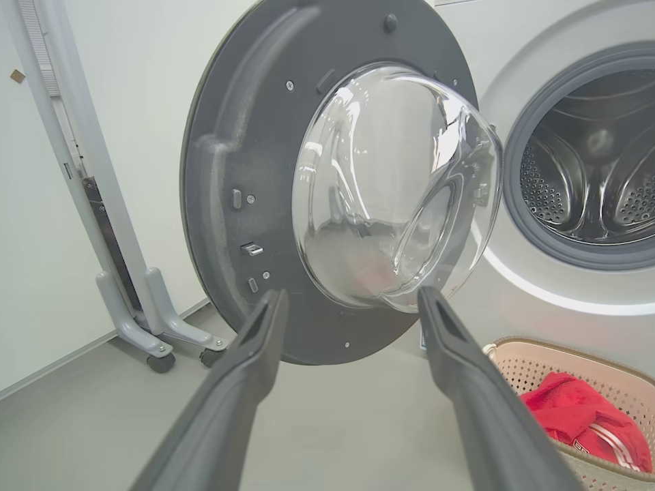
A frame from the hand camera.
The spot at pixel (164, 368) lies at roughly 0.683 meters from the camera.
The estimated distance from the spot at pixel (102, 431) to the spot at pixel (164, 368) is 0.151 meters.
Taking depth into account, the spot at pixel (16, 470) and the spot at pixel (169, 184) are 0.625 meters apart.
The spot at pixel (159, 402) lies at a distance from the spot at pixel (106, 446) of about 0.107 meters.
